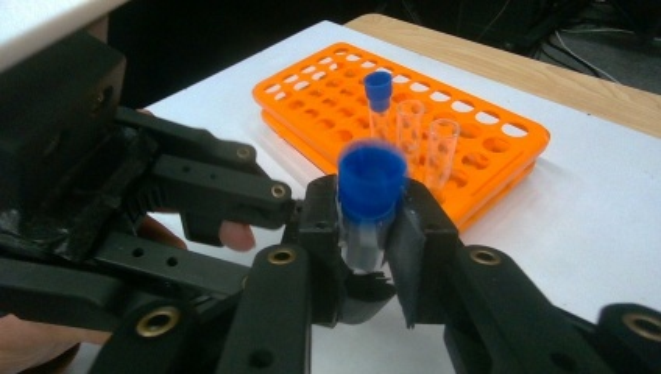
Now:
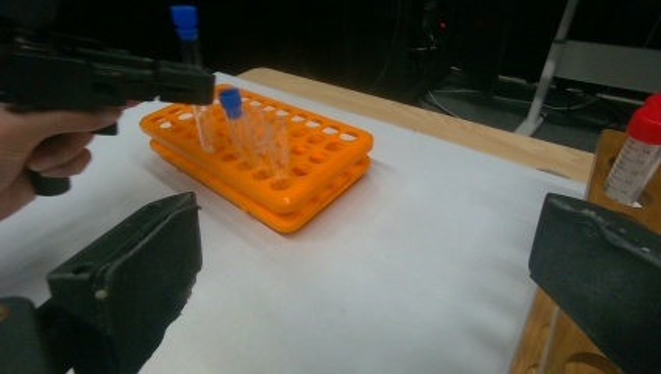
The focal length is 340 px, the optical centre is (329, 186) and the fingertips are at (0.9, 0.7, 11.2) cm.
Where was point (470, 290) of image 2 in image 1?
out of view
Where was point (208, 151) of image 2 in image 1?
[330, 137]
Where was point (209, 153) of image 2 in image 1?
[332, 139]
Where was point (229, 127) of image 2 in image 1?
[374, 119]
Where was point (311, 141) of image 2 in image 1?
[462, 133]
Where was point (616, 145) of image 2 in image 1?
out of view
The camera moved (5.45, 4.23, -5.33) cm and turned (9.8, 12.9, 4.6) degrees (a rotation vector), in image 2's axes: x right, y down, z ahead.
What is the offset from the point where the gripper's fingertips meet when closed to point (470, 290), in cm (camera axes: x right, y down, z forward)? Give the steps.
Same point in image 1: out of view, so can't triangulate
Estimated depth ≈ 24.0 cm
Right of the camera = (x − centre x) × depth / focal length = (470 − 329) × 24.0 / 340 = 10.0 cm
Down from the camera = (y − centre y) × depth / focal length = (290 − 186) × 24.0 / 340 = 7.3 cm
Offset = (right, down, depth) − fingertips = (10.0, 7.3, 24.0) − (0.9, 0.7, 11.2) = (9.1, 6.6, 12.8) cm
Would closing now pinch that exact spot? no
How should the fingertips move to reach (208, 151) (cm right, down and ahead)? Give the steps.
Same point in image 1: (330, 137)
Lens distortion: small
Corrected for the turn = (330, 137) rotated by (-9.8, -12.9, -4.6) degrees = (251, 198)
Shift in y = 198 − 151 = 47 px
Pixels from centre = 198 − 186 = 12 px
Depth = (focal length × move down − pixels from centre × move ahead) / shift = (340 × 4.23 − 12 × (-5.33)) / 47 = (1438.2 − (-63.96)) / 47 = 1502.16 / 47 = 32.0 cm
Right of the camera ≈ -11.5 cm
Down from the camera ≈ -3.2 cm
Offset = (right, down, depth) − fingertips = (-11.5, -3.2, 32.0) − (0.9, 0.7, 11.2) = (-12.4, -3.9, 20.8) cm
Would closing now pinch that exact spot? no
